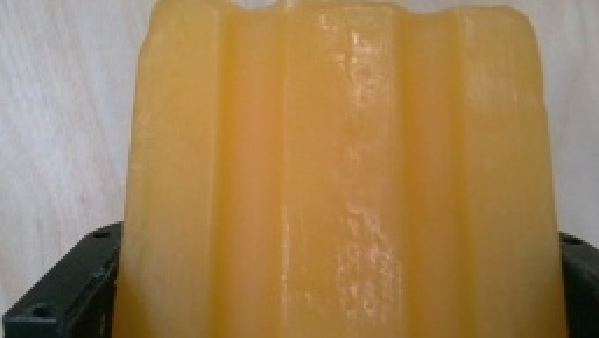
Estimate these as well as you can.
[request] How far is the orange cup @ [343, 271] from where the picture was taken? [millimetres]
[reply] Depth: 74 mm.
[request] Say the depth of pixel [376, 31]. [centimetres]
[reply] That's 8.5 cm.
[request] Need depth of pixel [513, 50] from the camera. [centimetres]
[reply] It's 8.7 cm away.
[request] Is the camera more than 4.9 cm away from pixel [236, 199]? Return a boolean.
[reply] true
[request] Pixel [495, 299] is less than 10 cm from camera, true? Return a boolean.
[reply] true
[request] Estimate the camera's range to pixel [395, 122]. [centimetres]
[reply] 8.1 cm.
